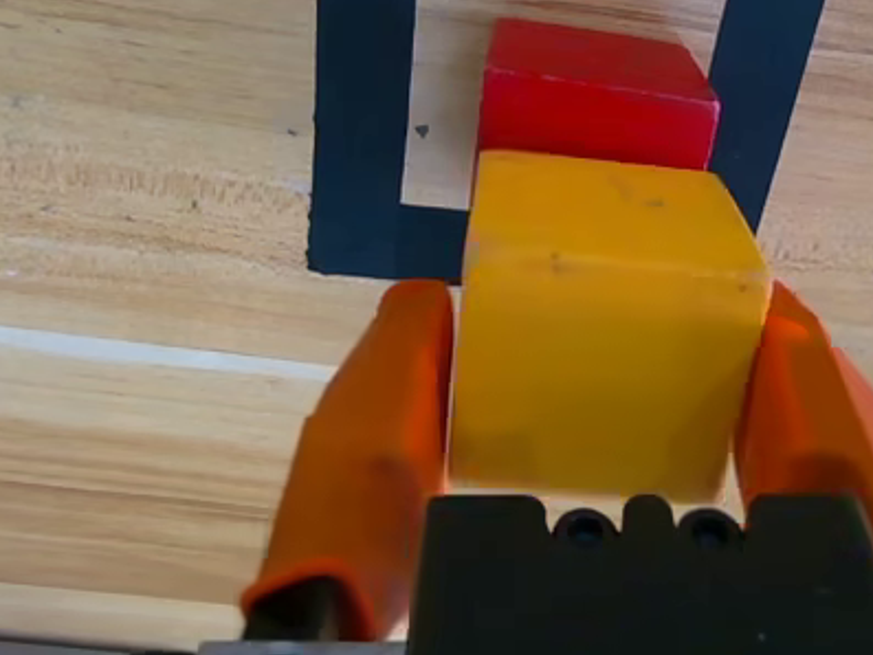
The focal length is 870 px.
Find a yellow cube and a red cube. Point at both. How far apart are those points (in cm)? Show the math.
Yellow cube: at (616, 280), depth ≈ 11.3 cm
Red cube: at (577, 93), depth ≈ 14.1 cm
Offset across the image ≈ 3.0 cm
Depth offset = 14.1 − 11.3 = 2.8 cm
Total distance = √(offset across the image² + depth offset²) = √(3.0² + 2.8²) = 4.1 cm
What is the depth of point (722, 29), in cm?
17.7
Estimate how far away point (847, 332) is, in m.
0.212
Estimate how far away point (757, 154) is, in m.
0.190
